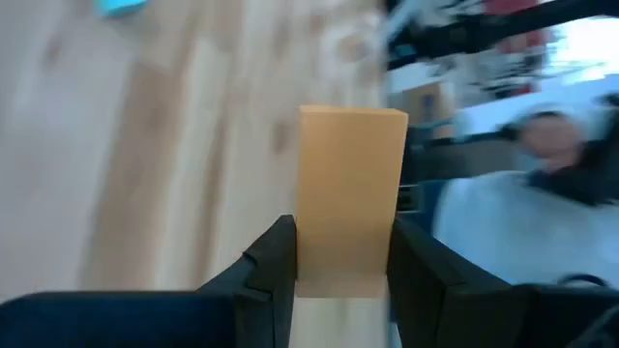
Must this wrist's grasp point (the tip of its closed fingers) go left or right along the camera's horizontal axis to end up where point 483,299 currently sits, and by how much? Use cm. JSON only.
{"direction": "right", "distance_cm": 1.8}

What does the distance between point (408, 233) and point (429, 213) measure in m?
0.488

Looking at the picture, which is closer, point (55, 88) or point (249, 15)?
point (55, 88)

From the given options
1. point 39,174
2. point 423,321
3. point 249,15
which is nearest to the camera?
point 423,321

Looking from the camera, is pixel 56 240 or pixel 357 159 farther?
pixel 56 240

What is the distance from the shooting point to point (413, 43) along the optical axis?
30.33 inches

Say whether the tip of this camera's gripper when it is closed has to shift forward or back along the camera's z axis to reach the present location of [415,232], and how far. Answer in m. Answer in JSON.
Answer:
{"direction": "back", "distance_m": 0.019}

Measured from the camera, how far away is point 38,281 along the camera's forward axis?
0.534 ft

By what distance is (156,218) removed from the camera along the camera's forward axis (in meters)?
0.215

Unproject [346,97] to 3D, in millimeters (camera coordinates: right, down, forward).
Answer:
(50, -114, 448)

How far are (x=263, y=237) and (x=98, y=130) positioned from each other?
0.552ft

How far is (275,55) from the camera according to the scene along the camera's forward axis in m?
0.338

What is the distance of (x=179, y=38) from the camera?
0.814 ft

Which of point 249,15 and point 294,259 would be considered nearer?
point 294,259

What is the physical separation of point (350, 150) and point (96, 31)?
20.6 centimetres

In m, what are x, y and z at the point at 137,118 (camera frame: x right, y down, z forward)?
(-0.120, -0.040, 0.214)

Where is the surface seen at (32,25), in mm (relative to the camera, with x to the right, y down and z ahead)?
(-158, -85, 175)

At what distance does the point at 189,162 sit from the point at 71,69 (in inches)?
3.61

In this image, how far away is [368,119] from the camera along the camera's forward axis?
0.292ft

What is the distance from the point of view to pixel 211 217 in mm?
250

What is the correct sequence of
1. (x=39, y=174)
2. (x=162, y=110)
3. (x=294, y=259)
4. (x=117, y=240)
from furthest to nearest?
(x=162, y=110), (x=117, y=240), (x=39, y=174), (x=294, y=259)

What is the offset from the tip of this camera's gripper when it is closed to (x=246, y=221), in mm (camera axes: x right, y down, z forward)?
(-68, 21, 167)

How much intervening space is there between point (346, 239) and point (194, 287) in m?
0.178

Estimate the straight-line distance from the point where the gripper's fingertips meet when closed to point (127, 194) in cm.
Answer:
16.0

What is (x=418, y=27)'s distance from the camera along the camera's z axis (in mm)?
755

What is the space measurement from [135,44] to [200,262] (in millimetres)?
164

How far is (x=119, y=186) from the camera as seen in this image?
199mm
